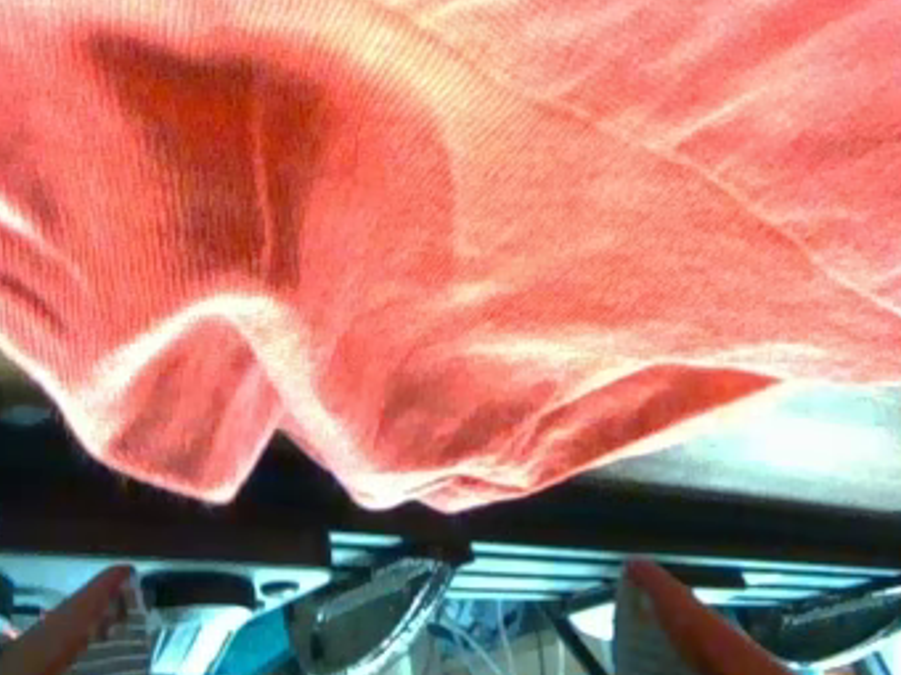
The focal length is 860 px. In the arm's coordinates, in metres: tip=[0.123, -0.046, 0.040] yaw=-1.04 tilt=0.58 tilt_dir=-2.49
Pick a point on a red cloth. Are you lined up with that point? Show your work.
Red cloth: pixel (422, 144)
Where the gripper would land: (353, 277)
Offset right in the picture ≈ 0.010 m
Offset up in the picture ≈ 0.016 m
Picture right, in the arm's axes = (cos(yaw), sin(yaw)) = (cos(-1.04), sin(-1.04)) = (0.506, -0.862)
Picture up, in the arm's axes = (-sin(yaw), cos(yaw)) = (0.862, 0.506)
Move = offset right × picture right + offset up × picture up = 0.010 × (0.506, -0.862) + 0.016 × (0.862, 0.506) = (0.019, -0.001) m
Target = tip + move = (0.123, -0.046) + (0.019, -0.001) = (0.142, -0.047) m
Length of the move = √(0.019² + (-0.001)²) = 0.019 m
Lined up (within 0.02 m)? 0.019 < 0.02, so yes
